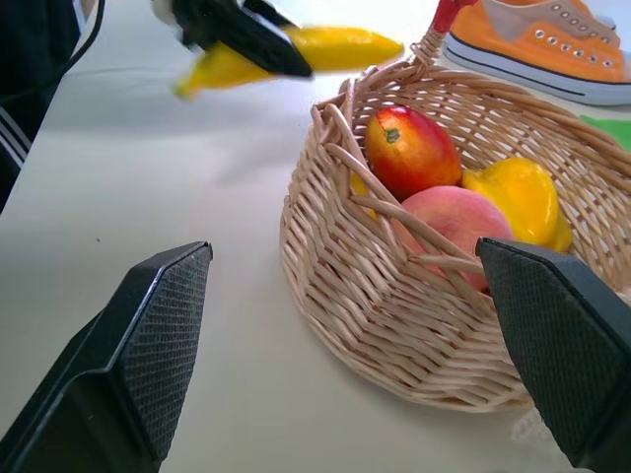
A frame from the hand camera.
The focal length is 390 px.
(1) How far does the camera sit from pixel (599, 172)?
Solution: 0.233 m
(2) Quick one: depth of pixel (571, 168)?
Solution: 0.248 m
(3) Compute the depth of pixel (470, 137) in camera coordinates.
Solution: 0.287 m
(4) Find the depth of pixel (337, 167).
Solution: 0.172 m
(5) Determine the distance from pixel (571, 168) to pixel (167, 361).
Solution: 0.272 m
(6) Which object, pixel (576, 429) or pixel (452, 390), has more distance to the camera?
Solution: Pixel (452, 390)
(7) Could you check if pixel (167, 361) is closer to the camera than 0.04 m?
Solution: No
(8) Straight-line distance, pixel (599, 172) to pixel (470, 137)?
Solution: 0.086 m
